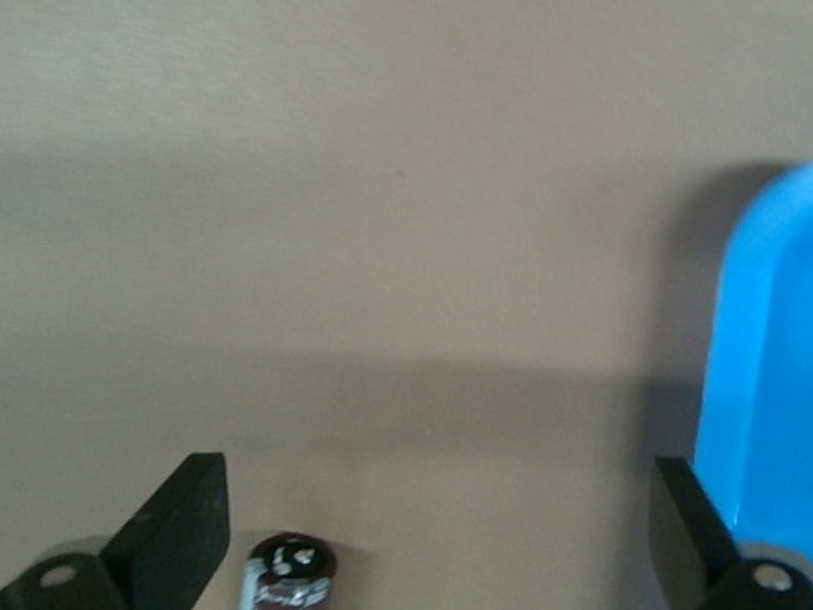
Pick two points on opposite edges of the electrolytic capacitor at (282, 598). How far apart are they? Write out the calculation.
Physical size ≈ 2.9 cm
Edge pixels: (241, 592), (326, 606)
Size in the image = sqrt((326 - 241)^2 + (606 - 592)^2) = 86 px
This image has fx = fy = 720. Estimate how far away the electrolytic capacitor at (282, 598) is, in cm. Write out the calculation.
Depth = focal length * physical size / size in the image = 720 * 2.9 / 86 = 24.3 cm
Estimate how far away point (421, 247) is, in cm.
24.2
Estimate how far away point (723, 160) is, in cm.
23.1
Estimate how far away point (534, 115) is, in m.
0.233
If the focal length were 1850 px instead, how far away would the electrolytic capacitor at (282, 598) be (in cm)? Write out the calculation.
Depth = focal length * physical size / size in the image = 1850 * 2.9 / 86 = 62.4 cm
